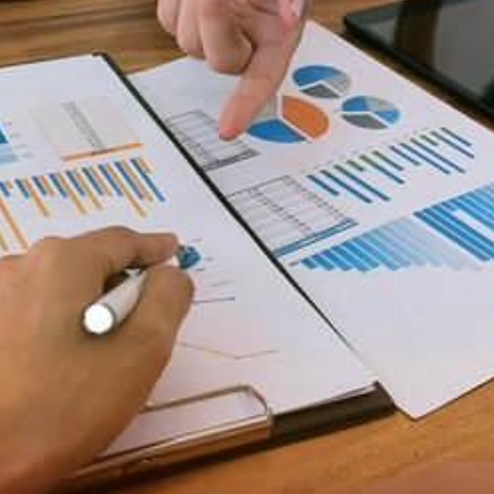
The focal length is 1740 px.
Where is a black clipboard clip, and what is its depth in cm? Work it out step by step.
Position in the image: (180, 443)
Edges: (52, 493), (269, 407)
Size in the image = sqrt((269 - 52)^2 + (493 - 407)^2) = 233 px
Actual size ≈ 9.0 cm
Distance = focal length * actual size / size in the image = 1740 * 9.0 / 233 = 67.2 cm
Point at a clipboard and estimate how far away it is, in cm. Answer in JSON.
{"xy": [108, 467], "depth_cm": 66.0}
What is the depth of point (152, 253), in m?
0.714
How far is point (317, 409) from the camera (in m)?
0.698
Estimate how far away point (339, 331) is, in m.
0.739
